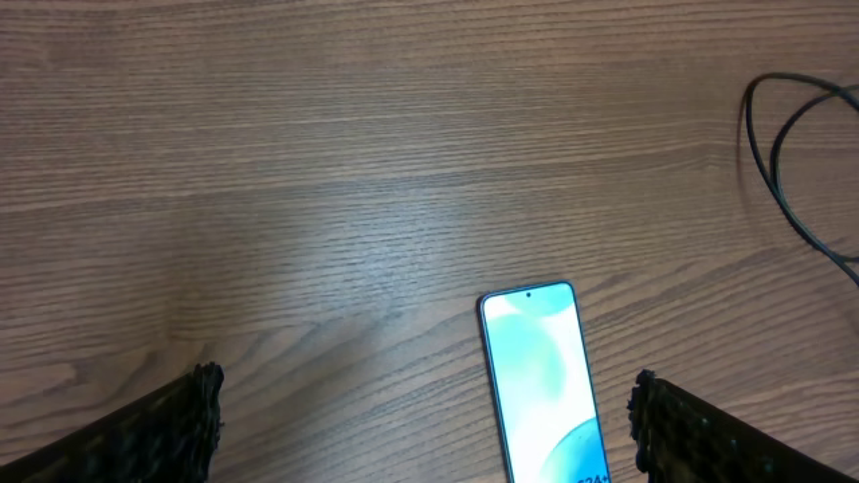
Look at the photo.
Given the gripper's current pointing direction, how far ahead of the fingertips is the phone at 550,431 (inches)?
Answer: Something like 5.7 inches.
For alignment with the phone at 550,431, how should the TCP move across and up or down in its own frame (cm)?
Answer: It's 8.5 centimetres right and 18.2 centimetres down.
